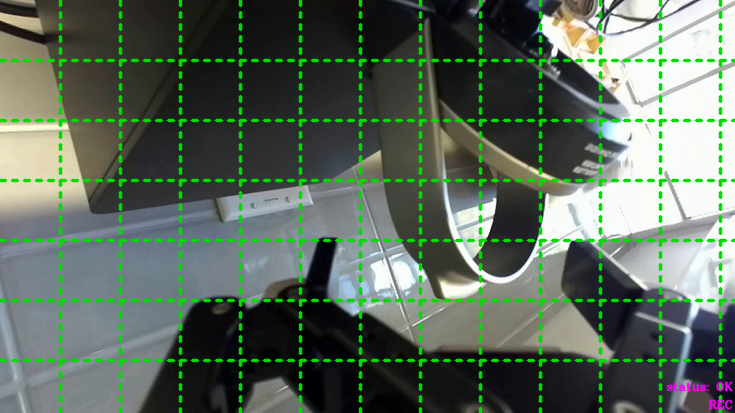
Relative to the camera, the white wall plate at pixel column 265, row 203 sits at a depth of 0.48 m.
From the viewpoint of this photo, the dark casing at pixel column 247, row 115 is 0.20 m away.
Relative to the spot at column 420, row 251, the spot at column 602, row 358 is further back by 0.41 m.
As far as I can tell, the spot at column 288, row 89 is 0.19 m from the camera.
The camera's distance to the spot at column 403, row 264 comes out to 0.62 m.
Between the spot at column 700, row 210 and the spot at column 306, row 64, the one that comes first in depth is the spot at column 306, row 64.
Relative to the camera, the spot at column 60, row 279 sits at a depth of 0.34 m.
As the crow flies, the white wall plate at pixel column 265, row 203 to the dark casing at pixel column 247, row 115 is 0.29 m.
